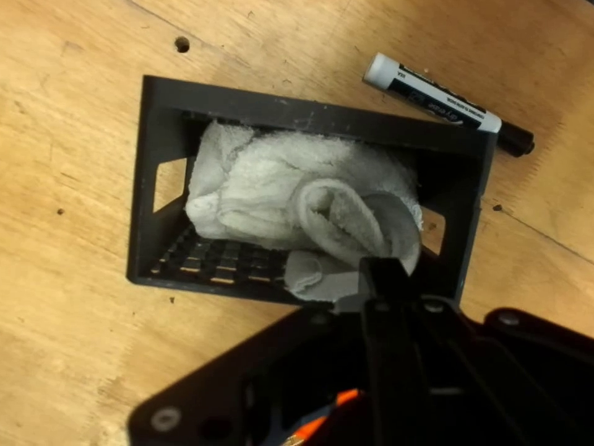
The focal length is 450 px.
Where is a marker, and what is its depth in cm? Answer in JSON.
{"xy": [387, 76], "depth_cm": 27.9}
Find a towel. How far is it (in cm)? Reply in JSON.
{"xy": [304, 192], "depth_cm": 18.5}
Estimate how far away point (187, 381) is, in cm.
9.6
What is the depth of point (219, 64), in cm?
28.8
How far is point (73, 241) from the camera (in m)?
0.30
